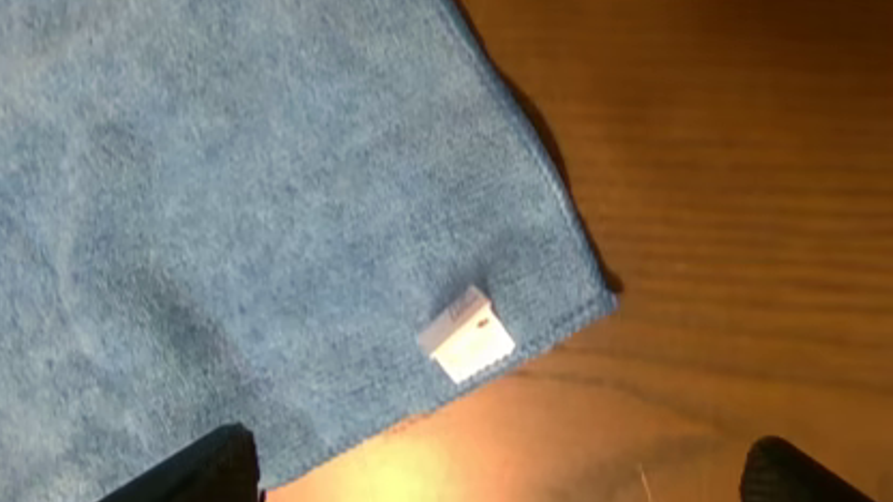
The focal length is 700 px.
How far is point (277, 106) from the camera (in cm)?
19.7
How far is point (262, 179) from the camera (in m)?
0.20
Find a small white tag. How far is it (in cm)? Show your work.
Position in the image: (469, 342)
Edges: (442, 366), (495, 313)
Apparent size = sqrt((495 - 442)^2 + (366 - 313)^2) = 75 px
Actual size ≈ 2.3 cm
Depth = focal length * actual size / apparent size = 700 * 2.3 / 75 = 21.5 cm
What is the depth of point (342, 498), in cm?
21.6
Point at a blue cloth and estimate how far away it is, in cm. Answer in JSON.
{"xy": [183, 159], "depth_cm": 20.3}
